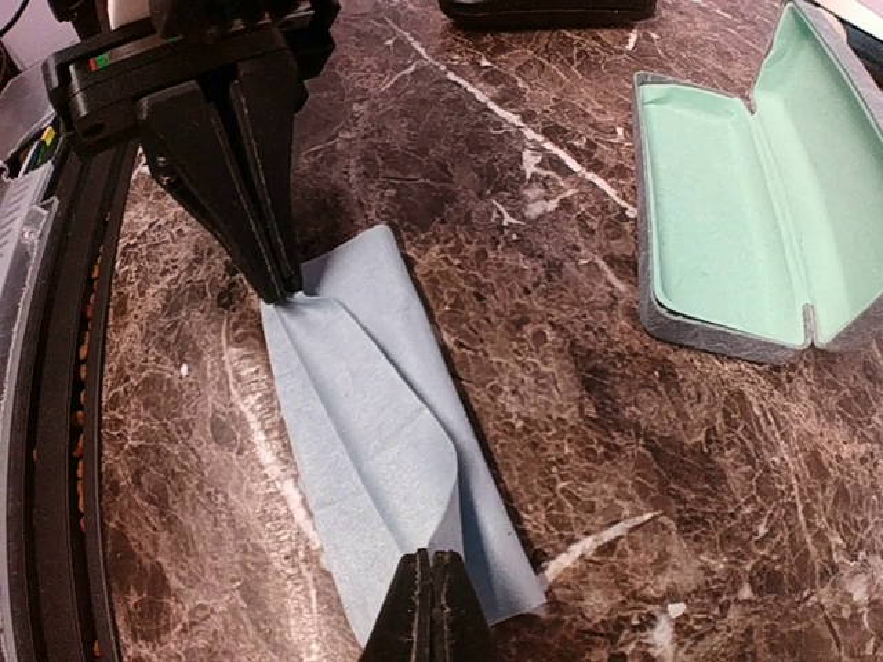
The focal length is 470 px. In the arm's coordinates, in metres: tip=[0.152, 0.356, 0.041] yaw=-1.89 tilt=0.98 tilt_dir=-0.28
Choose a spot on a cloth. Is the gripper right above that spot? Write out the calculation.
Cloth: pixel (366, 379)
Going straight down, the gripper lands at: (437, 574)
Offset right in the picture ≈ -0.022 m
Offset up in the picture ≈ 0.059 m
Picture right, in the arm's axes = (cos(yaw), sin(yaw)) = (cos(-1.89), sin(-1.89)) = (-0.314, -0.949)
Picture up, in the arm's axes = (-sin(yaw), cos(yaw)) = (0.949, -0.314)
Move = offset right × picture right + offset up × picture up = -0.022 × (-0.314, -0.949) + 0.059 × (0.949, -0.314) = (0.063, 0.002) m
New position = tip + move = (0.152, 0.356) + (0.063, 0.002) = (0.215, 0.358) m
Length of the move = √(0.063² + 0.002²) = 0.063 m
Lined up (within 0.02 m)? 0.063 ≥ 0.02, so no
